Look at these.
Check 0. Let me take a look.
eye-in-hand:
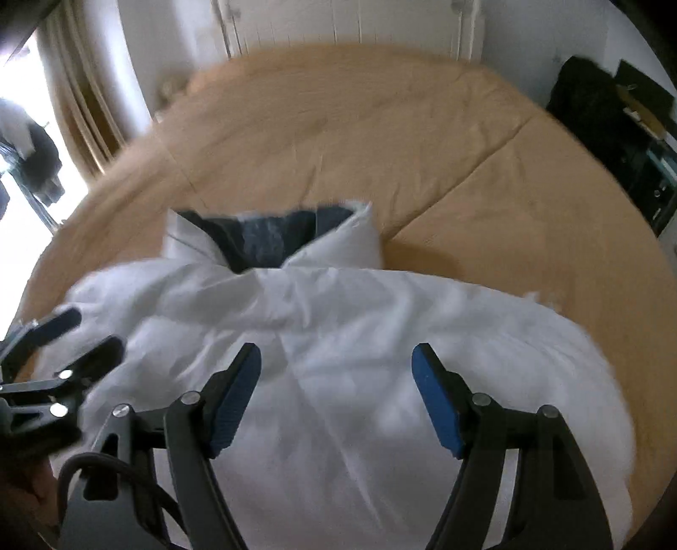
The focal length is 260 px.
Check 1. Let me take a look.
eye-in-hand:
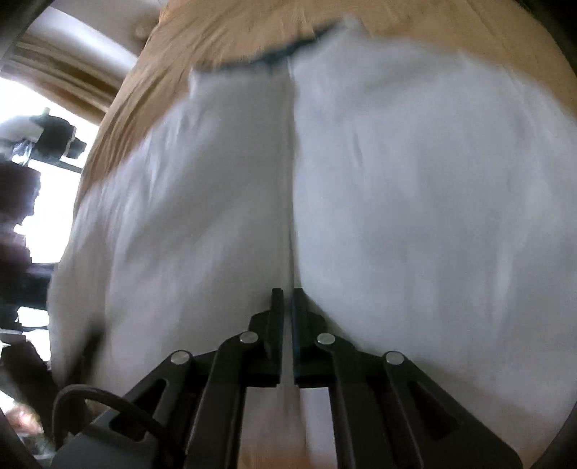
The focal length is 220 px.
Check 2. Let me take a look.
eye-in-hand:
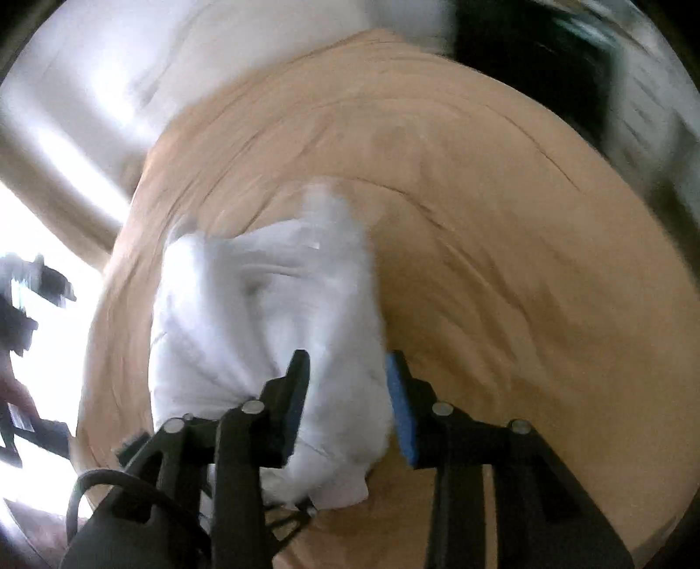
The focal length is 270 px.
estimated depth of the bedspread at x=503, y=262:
11 in
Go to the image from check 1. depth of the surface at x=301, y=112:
6 in
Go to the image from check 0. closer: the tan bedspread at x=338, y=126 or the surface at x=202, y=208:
the surface at x=202, y=208
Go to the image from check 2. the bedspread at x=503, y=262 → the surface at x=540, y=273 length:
2 in
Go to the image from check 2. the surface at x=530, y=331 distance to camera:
10 in
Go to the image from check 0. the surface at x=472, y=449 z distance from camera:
2 in
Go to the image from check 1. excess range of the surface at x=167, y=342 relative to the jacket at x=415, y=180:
1 in
